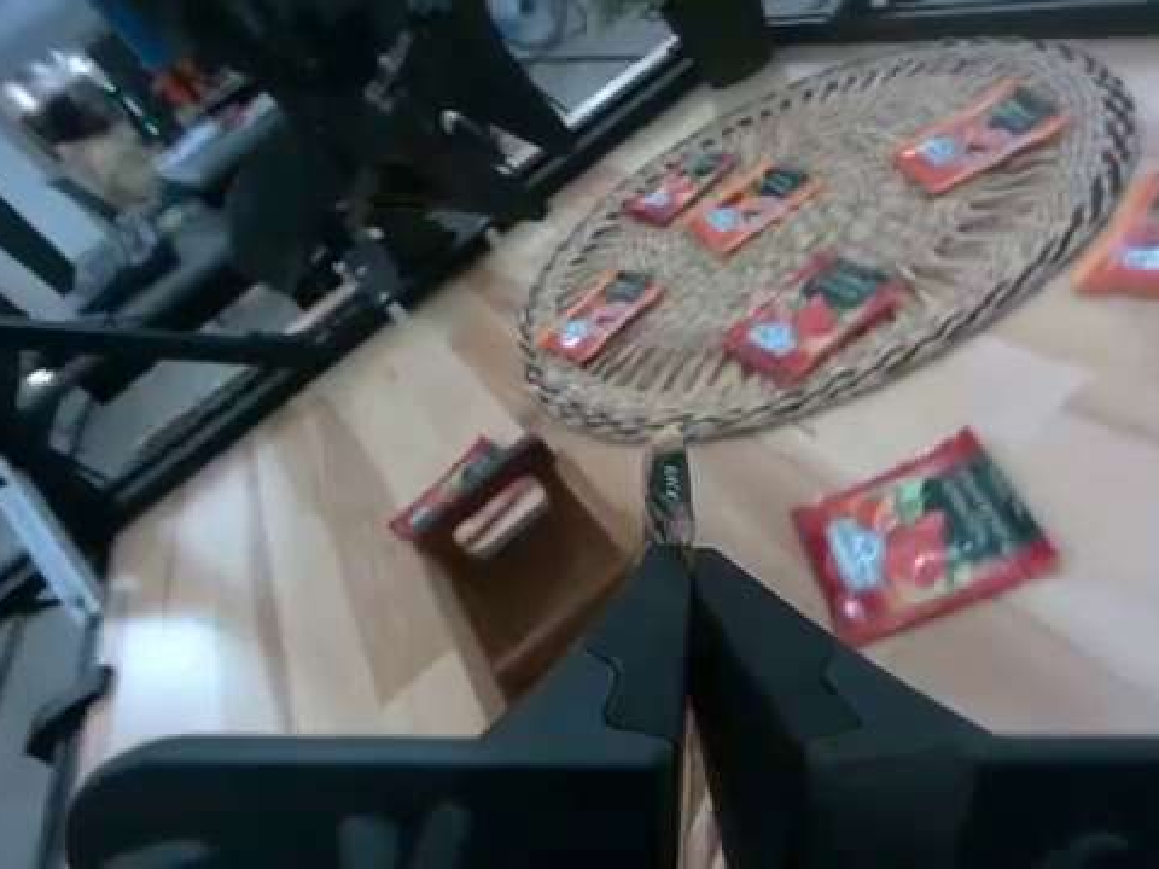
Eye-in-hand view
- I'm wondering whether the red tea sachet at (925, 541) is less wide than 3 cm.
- No.
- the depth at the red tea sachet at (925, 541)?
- 27.5 cm.
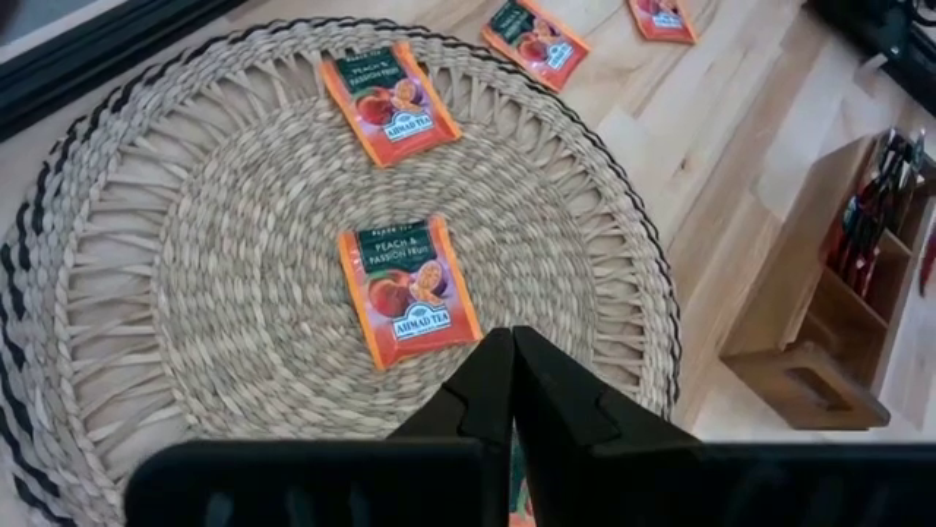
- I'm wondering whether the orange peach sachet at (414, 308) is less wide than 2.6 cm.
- No.
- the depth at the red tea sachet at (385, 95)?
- 29.7 cm.
